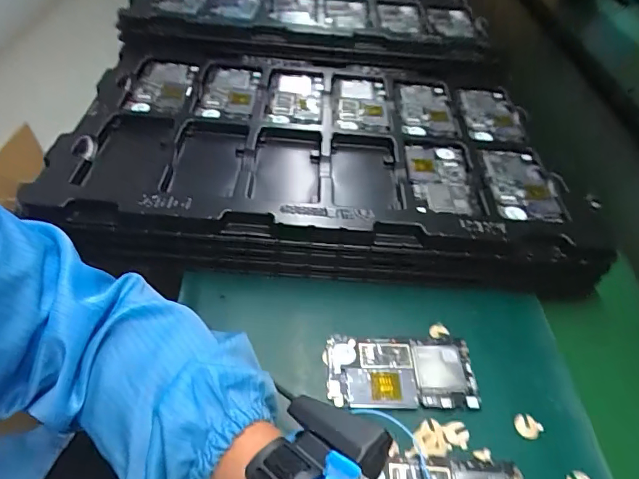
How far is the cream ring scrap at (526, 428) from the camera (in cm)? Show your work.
Endpoints: (514, 417), (539, 436)
Actual span ≈ 2.6 cm
Span in pixels = √((539 - 514)² + (436 - 417)²) = 31 px
Focal length ≈ 470 px
Depth = focal length × actual span / span in pixels = 470 × 2.6 / 31 = 39.4 cm
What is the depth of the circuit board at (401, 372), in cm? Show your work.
Endpoints: (327, 371), (474, 375)
Actual span ≈ 12.6 cm
Span in pixels = √((474 - 327)² + (375 - 371)²) = 147 px
Depth = focal length × actual span / span in pixels = 470 × 12.6 / 147 = 40.3 cm
